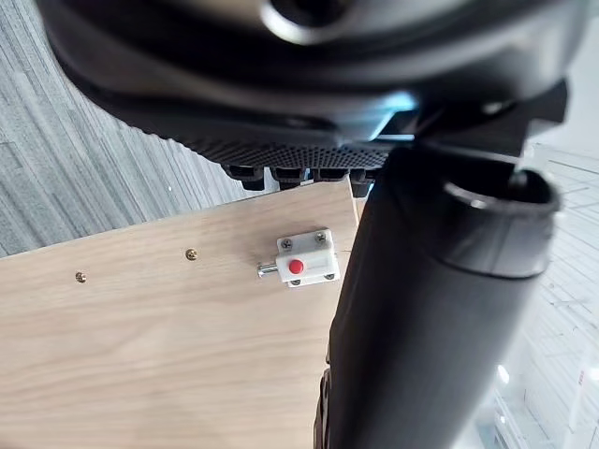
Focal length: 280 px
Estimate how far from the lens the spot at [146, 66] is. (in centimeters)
The camera's distance to the spot at [146, 66] comes out to 4.2 cm.
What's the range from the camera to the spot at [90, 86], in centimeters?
The distance from the camera to the spot at [90, 86] is 4.8 cm.
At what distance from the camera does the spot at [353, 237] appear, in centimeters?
The estimated depth of the spot at [353, 237] from the camera is 17.7 cm.
